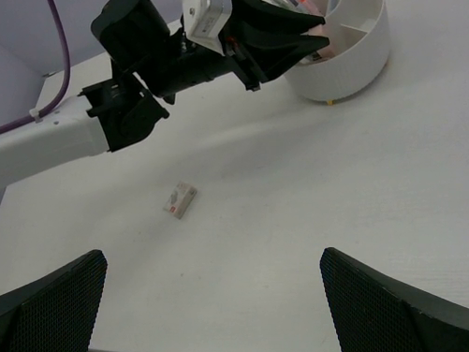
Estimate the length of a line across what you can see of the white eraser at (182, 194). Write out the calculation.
Real span ~ 5.1 cm
Edges: (172, 212), (189, 184)
Span in the image = sqrt((189 - 172)**2 + (212 - 184)**2) = 33 px
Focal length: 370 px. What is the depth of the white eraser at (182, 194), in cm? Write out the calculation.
Depth = focal length * real span / span in the image = 370 * 5.1 / 33 = 57.2 cm
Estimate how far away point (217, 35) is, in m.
0.35
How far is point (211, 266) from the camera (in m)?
0.52
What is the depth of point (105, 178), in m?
0.72
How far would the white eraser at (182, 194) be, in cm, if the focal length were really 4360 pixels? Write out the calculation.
Depth = focal length * real span / span in the image = 4360 * 5.1 / 33 = 673.8 cm
